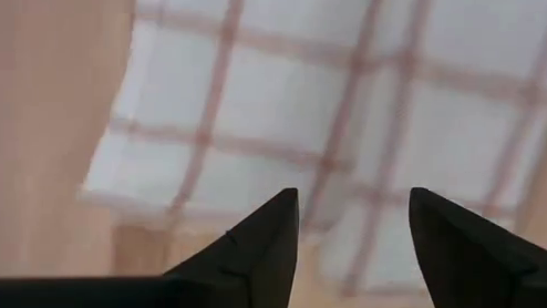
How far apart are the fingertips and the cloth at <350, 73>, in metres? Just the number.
0.101

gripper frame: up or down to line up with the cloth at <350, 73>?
up

